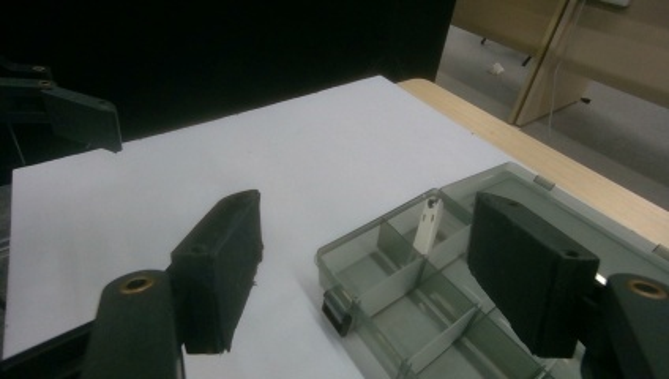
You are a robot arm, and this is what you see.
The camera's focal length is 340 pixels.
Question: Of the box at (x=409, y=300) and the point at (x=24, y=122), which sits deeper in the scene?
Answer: The box at (x=409, y=300).

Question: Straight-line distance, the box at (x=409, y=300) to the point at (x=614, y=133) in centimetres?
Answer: 187.7 cm.

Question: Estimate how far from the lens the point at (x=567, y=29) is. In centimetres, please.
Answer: 129.3 cm.

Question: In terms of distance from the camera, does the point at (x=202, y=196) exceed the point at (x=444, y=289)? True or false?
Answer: True.

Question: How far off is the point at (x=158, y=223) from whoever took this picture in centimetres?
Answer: 32.2 cm.

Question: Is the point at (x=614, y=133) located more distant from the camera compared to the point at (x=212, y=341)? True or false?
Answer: True.

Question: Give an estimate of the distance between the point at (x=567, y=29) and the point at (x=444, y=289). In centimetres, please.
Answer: 148.8 cm.

